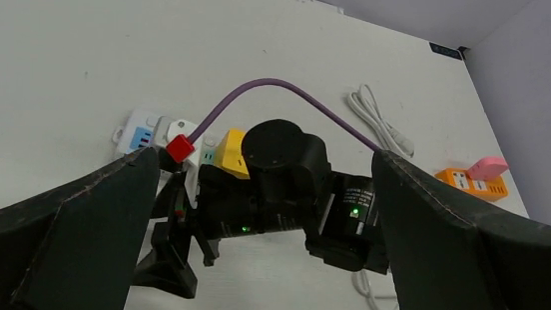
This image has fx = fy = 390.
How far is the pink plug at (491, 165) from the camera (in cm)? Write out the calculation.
Physical size ≈ 6.4 cm
Endpoints: (473, 178), (502, 159)
Apparent size = √((502 − 473)² + (178 − 159)²) = 35 px
Distance = focal length × physical size ÷ apparent size = 390 × 6.4 ÷ 35 = 71.3 cm
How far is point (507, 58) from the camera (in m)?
0.986
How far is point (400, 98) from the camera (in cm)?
84.5
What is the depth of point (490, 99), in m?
1.007
